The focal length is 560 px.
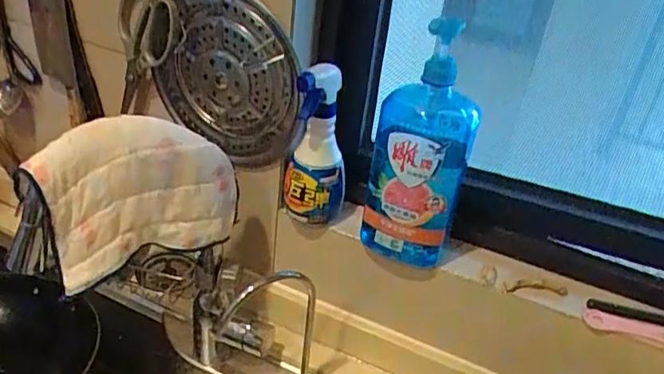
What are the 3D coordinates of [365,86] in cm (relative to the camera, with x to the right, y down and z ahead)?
(4.6, -14.1, 78.6)

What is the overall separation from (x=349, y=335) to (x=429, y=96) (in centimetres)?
37.0

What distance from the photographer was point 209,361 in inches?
31.40

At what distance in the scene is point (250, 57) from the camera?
65.8cm

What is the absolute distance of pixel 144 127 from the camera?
572 mm

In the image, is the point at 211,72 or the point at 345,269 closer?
the point at 211,72

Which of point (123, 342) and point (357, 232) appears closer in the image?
point (357, 232)

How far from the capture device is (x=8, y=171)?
95.1cm

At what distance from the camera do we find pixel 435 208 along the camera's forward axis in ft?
2.09

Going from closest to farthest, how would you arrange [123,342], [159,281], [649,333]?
[649,333] < [159,281] < [123,342]

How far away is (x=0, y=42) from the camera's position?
839mm

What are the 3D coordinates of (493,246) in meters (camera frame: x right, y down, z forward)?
(0.216, 0.079, 0.751)

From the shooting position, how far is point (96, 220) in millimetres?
585

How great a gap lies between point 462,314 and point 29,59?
0.71 m

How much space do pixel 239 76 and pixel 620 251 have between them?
0.54 m

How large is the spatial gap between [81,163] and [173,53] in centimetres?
21.2

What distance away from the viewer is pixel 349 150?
2.627ft

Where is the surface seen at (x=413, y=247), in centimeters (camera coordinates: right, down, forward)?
(9.9, 7.4, 68.1)

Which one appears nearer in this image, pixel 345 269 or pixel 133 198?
pixel 133 198

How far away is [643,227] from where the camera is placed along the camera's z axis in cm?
72.0

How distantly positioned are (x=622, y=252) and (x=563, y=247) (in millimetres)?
75

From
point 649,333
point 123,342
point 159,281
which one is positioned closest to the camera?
point 649,333

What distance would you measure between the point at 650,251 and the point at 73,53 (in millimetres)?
810
